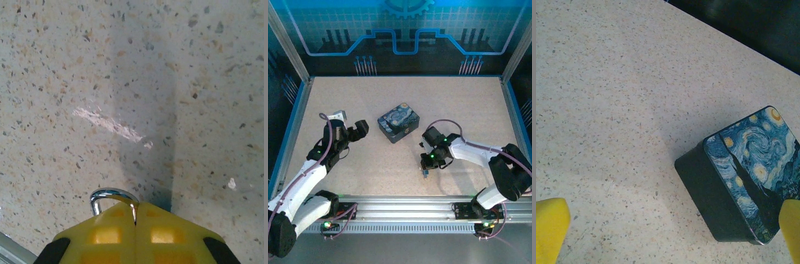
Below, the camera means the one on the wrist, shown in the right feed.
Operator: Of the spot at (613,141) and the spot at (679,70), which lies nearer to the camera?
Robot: spot at (613,141)
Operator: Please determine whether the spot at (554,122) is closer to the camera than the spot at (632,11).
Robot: yes
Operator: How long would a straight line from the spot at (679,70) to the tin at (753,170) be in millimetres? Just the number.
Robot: 219
